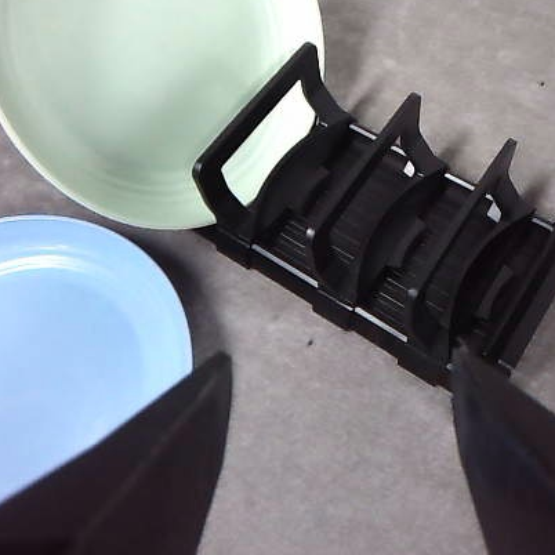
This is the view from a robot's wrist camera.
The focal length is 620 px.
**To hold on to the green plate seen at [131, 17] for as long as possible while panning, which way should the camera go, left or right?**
Left.

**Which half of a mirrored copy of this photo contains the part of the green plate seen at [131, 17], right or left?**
Right.

